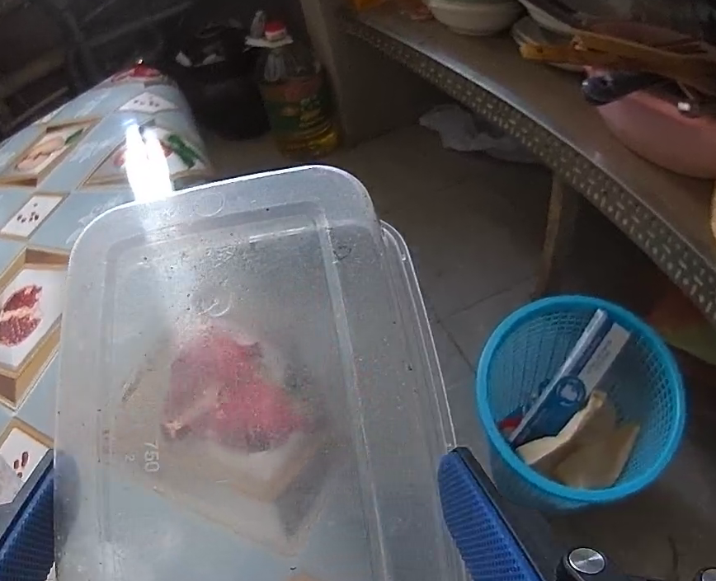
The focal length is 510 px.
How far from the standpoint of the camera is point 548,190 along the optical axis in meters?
1.02

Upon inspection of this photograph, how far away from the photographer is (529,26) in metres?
0.66

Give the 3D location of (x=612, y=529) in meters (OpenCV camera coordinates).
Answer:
(0.366, 0.313, 0.581)

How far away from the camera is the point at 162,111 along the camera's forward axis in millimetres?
521

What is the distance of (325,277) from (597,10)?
2.334 feet

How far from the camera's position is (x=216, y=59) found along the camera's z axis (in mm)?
1113

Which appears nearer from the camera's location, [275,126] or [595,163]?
[595,163]

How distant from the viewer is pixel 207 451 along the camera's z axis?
0.330ft

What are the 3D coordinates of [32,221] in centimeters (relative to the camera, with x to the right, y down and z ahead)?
(-30.5, -7.2, 40.8)

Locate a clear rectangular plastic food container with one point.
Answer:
[257, 475]

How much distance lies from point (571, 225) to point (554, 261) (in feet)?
0.23

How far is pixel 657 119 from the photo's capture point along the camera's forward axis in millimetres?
437

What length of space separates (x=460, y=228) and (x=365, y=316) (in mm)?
895

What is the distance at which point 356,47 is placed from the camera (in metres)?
1.03

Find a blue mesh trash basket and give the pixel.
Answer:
(579, 402)

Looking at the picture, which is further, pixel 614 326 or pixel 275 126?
pixel 275 126

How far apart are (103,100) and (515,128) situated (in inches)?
21.18

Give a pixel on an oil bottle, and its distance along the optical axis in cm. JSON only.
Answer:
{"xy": [295, 87], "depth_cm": 106.5}

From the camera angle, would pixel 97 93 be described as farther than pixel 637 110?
Yes

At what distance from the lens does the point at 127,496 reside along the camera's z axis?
0.09 m
